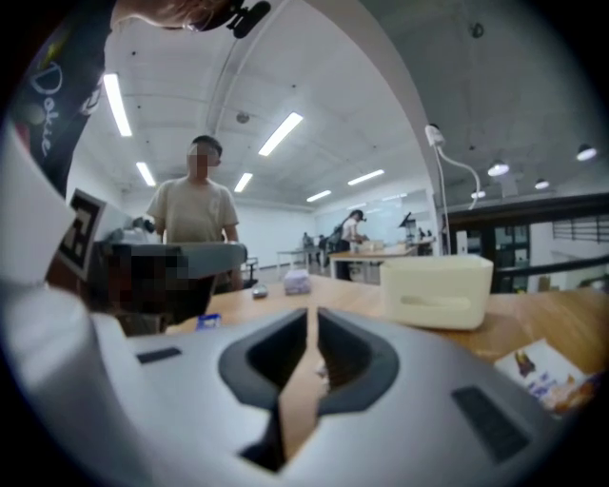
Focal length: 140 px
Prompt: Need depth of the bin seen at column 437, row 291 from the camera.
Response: 0.19 metres.

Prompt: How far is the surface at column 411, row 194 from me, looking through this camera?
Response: 4.10 metres.

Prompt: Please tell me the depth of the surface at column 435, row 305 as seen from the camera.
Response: 0.19 metres.

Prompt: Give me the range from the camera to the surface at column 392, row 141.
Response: 3.27 metres.

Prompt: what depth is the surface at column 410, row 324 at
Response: 0.22 metres.

